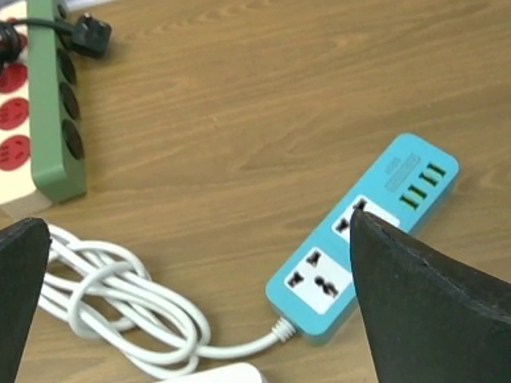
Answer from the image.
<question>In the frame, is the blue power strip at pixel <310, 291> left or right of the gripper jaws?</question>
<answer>right</answer>
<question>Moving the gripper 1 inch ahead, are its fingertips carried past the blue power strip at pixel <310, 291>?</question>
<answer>no</answer>
